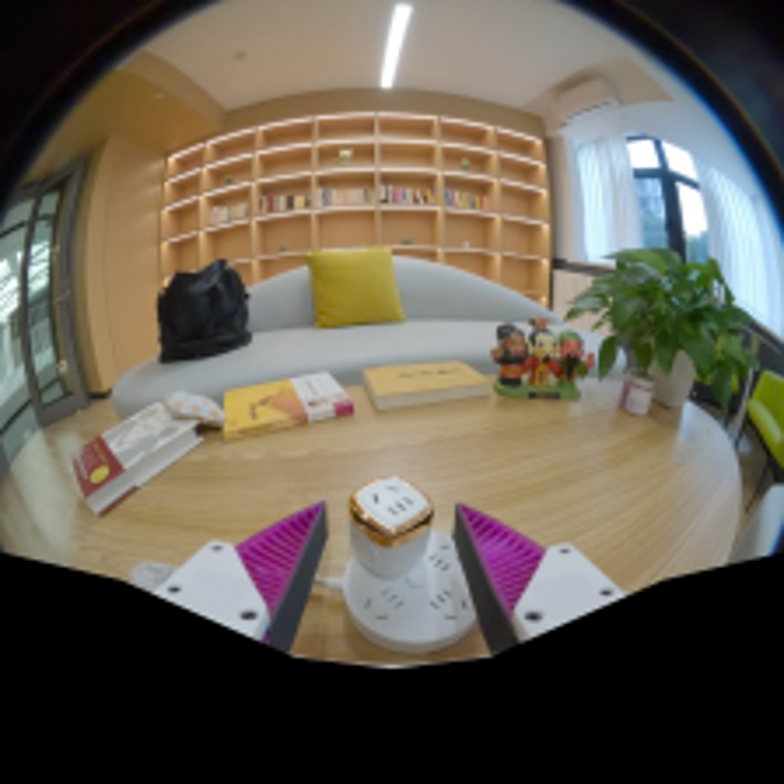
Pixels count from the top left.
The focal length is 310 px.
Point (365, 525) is 8.6 centimeters above the table.
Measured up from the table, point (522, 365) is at 5.3 centimeters.
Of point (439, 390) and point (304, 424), point (439, 390) is higher.
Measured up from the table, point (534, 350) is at 8.3 centimeters.
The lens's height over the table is 22.0 centimeters.
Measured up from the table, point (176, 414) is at 4.9 centimeters.
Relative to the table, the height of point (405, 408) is 0.0 centimeters.
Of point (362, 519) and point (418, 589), point (418, 589) is lower.
